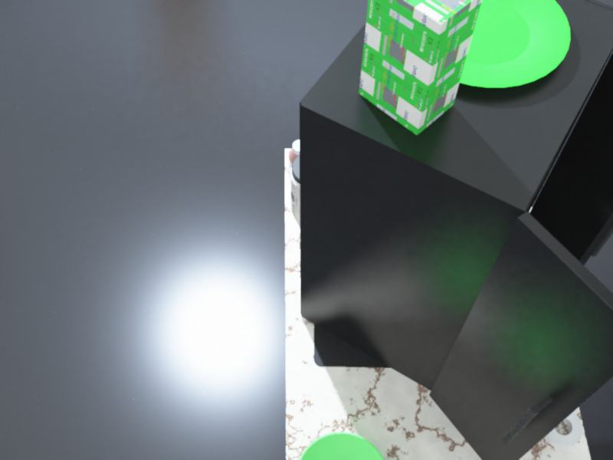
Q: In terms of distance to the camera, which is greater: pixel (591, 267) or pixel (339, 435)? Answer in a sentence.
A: Depth comparison of pixel (591, 267) and pixel (339, 435): the farther is pixel (591, 267).
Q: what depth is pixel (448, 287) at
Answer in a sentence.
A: From the lens, pixel (448, 287) is about 92.8 cm away.
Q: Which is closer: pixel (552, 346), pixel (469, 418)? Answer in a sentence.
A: Comparing pixel (552, 346) with pixel (469, 418), the nearer to the camera is pixel (552, 346).
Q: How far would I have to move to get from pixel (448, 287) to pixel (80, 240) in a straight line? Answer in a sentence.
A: The real-world distance between pixel (448, 287) and pixel (80, 240) is approximately 170.0 cm.
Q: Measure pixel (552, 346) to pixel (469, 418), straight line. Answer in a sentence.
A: The distance separating pixel (552, 346) and pixel (469, 418) is roughly 37.0 cm.
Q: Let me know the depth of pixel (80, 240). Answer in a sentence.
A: The camera sees pixel (80, 240) at a depth of 232.8 cm.
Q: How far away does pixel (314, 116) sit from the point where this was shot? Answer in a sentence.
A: Pixel (314, 116) appears at a camera distance of 80.5 cm.
